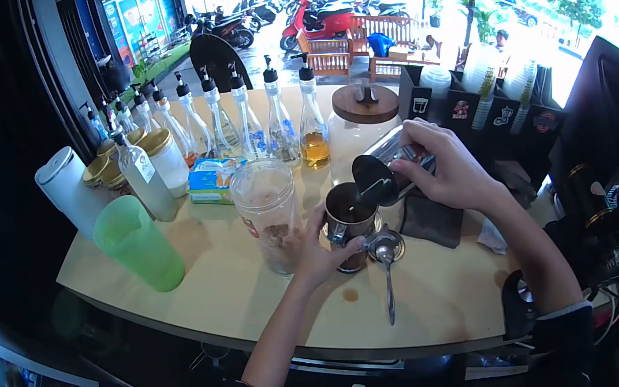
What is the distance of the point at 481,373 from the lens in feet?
2.515

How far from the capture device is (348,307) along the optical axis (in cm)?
43.5

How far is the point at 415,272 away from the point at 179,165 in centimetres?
57.2

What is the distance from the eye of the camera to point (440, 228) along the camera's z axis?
1.658ft

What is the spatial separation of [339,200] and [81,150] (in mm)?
775

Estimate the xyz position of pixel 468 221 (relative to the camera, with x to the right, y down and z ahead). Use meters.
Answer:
(0.340, 0.059, 0.509)

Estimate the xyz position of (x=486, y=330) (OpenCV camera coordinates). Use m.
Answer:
(0.319, 0.246, 0.366)

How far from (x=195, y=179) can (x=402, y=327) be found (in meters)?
0.525

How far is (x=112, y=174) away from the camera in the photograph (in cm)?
52.3

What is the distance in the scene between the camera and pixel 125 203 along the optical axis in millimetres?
377

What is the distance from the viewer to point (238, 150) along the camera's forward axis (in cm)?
65.0

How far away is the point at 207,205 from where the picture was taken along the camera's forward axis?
0.602m

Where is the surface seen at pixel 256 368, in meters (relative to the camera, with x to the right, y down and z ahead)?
(-0.080, 0.254, 0.330)

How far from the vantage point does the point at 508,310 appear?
1.231ft

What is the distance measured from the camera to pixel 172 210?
60.8 cm
